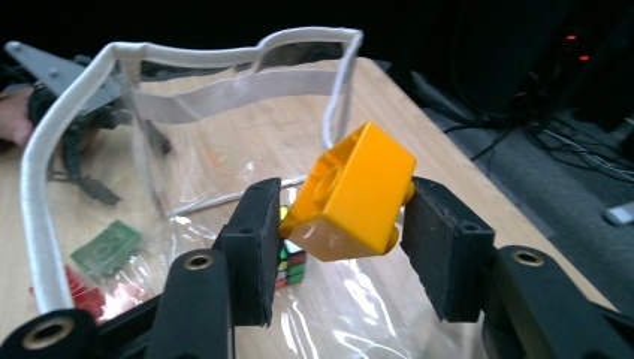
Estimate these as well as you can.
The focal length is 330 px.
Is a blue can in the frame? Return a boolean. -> false
